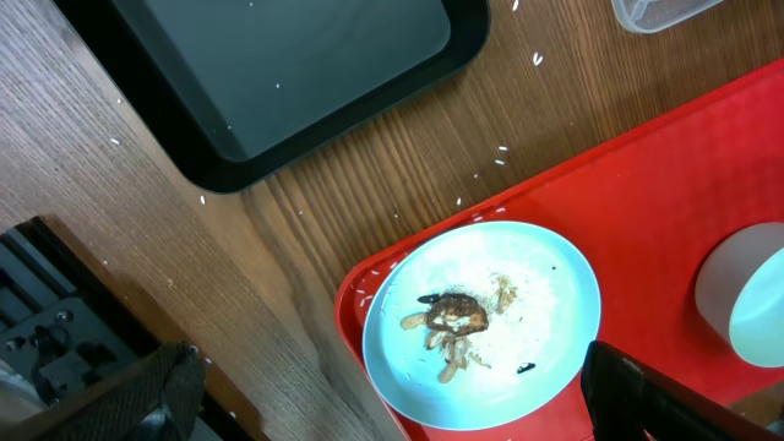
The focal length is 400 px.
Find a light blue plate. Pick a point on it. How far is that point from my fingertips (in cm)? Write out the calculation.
Where the fingertips would meet: pixel (388, 362), depth ≈ 9.5 cm
Light blue plate: pixel (474, 403), depth ≈ 33.6 cm
Ahead = object depth - fingertip depth = 33.6 - 9.5 = 24.1 cm
Right of the fingertips ≈ 7.0 cm
Down from the fingertips ≈ 12.1 cm
Total distance = √(ahead² + right² + down²) = √(24.1² + 7.0² + 12.1²) = 27.9 cm
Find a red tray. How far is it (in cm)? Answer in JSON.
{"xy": [679, 183], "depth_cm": 30.1}
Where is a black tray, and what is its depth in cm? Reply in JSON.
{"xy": [222, 167], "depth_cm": 24.7}
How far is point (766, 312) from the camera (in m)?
0.351
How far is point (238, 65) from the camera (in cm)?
23.7
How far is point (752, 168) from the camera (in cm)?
30.5
